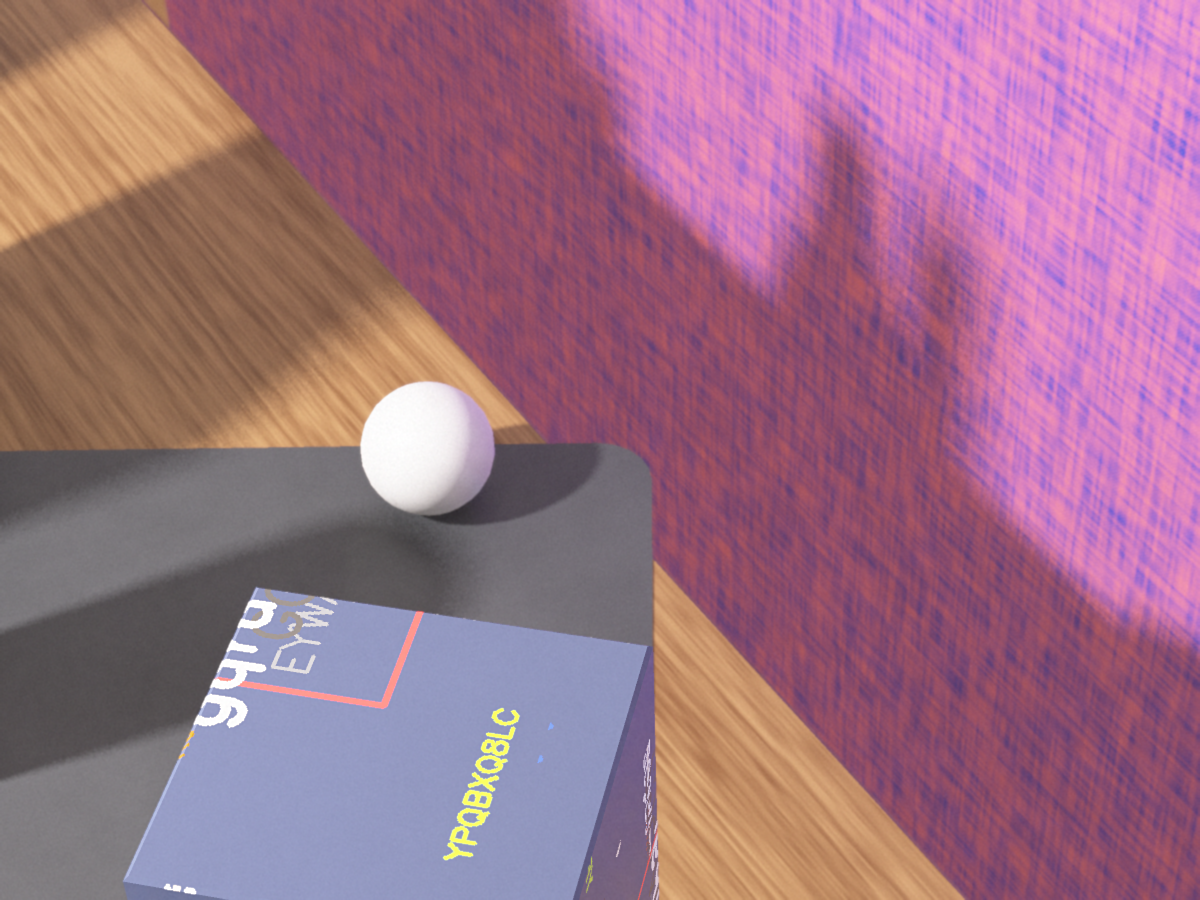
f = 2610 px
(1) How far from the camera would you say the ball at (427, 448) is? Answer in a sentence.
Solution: The camera is separated from the ball at (427, 448) by 0.761 m.
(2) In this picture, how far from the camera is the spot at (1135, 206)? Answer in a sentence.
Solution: The distance from the camera to the spot at (1135, 206) comes out to 0.923 m.
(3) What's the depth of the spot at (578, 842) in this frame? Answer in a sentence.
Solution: The range from the camera to the spot at (578, 842) is 0.410 m.
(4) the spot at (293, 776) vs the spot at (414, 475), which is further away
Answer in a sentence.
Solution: Comparing how far the spot at (293, 776) and the spot at (414, 475) are from the camera, the farther is the spot at (414, 475).
